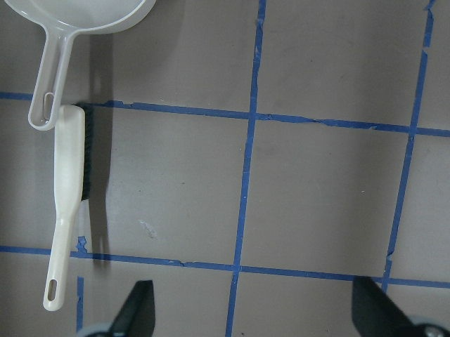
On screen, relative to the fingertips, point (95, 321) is lower.
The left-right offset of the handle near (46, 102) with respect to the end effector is 9.3 inches to the left.
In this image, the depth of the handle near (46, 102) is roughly 15.8 inches.
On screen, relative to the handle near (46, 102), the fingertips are lower.
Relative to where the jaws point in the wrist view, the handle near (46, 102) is 4.4 inches up.
